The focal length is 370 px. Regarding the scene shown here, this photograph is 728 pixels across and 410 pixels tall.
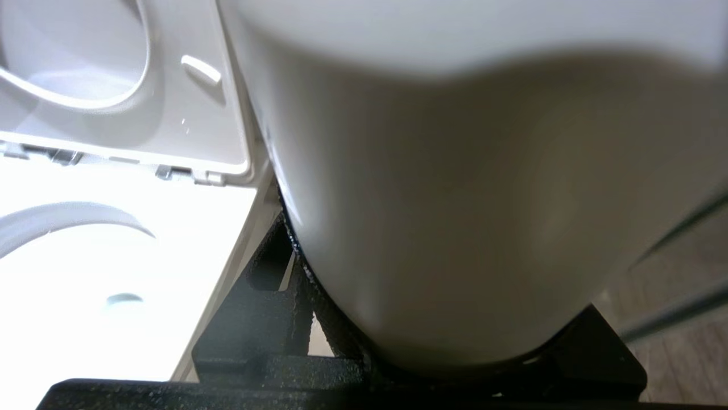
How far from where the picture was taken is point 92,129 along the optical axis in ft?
1.574

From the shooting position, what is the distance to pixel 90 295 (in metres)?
0.589

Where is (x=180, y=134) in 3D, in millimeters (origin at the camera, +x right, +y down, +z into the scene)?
(-241, -95, 477)

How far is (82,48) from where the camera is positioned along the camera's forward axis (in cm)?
42.4

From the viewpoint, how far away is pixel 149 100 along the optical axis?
0.442 meters

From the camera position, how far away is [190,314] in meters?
0.441

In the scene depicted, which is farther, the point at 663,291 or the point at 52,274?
the point at 663,291

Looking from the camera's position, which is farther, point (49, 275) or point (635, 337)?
point (635, 337)

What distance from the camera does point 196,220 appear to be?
0.510 metres

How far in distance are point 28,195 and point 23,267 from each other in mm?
106

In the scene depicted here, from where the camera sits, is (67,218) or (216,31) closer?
(216,31)

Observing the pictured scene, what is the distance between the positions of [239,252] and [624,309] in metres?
0.952

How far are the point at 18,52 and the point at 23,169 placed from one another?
0.184 meters

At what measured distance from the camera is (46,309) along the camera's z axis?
0.543 meters

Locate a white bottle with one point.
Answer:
(455,200)

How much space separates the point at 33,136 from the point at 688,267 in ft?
4.819

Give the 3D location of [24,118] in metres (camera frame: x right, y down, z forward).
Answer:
(-0.443, -0.114, 0.472)

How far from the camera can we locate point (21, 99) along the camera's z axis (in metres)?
0.452
